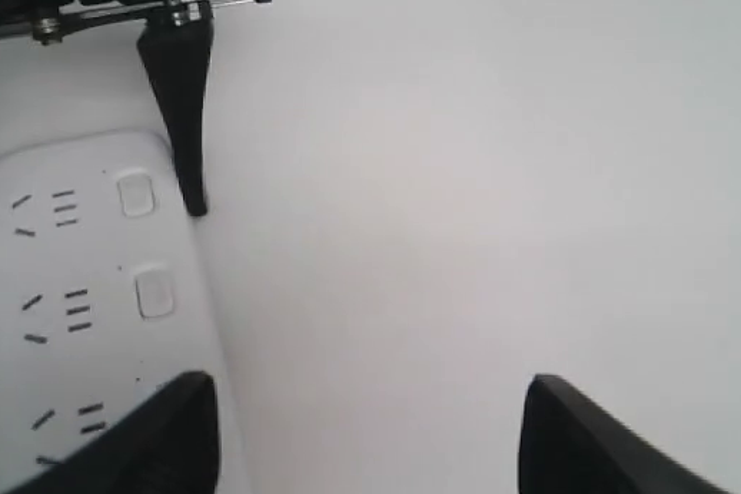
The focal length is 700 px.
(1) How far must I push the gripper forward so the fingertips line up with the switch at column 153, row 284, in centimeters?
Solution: ~13.0 cm
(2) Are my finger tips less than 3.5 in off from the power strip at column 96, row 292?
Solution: no
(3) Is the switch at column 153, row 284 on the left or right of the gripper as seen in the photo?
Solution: left
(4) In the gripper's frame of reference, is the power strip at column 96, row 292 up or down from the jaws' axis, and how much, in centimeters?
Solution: 2.1 cm down
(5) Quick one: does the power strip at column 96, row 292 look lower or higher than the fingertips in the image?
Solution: higher
